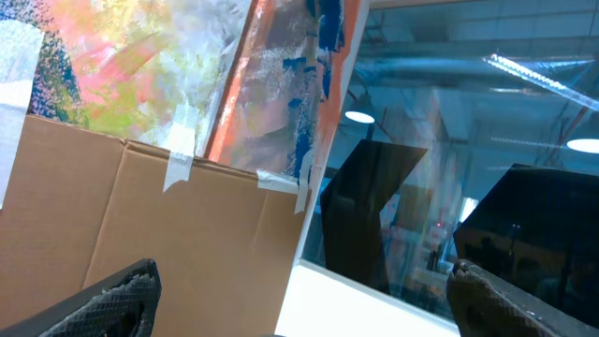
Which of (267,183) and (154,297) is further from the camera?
(267,183)

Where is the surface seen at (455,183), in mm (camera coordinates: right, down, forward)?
(412, 40, 813)

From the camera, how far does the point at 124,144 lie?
48.0cm

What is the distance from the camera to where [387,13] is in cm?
97.3

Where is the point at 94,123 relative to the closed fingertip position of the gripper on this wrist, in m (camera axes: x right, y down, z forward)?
(-0.305, -0.102, 0.351)

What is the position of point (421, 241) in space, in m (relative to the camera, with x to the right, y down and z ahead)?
(0.328, 0.197, 0.829)

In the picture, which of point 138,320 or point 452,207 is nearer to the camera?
point 138,320

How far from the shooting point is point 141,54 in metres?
0.48

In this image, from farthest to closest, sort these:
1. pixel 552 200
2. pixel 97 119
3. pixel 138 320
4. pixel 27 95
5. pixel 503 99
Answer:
pixel 503 99 → pixel 552 200 → pixel 97 119 → pixel 27 95 → pixel 138 320

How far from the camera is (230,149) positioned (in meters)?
0.67

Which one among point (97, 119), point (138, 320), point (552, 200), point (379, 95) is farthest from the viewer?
point (379, 95)

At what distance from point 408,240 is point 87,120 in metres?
0.78

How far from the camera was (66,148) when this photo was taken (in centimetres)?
41.8

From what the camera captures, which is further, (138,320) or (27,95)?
(27,95)

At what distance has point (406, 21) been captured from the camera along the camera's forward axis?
3.079ft

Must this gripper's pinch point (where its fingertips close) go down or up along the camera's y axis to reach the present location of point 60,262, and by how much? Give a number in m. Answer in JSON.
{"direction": "down", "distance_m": 0.102}

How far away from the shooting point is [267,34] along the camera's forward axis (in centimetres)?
69.5

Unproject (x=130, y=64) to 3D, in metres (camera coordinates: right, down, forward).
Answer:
(-0.269, -0.165, 0.474)

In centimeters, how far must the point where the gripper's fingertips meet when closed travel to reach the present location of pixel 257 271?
77.0

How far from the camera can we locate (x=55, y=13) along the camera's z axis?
1.291ft

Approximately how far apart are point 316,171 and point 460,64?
1.695 feet

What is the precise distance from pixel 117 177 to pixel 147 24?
0.25 metres

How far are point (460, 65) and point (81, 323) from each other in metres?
0.98

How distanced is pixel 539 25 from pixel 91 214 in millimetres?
1070

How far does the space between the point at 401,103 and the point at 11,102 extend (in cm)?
86.4

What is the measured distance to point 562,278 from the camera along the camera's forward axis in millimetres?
679

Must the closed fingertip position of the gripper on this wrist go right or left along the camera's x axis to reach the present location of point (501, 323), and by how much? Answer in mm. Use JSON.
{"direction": "right", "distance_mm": 48}
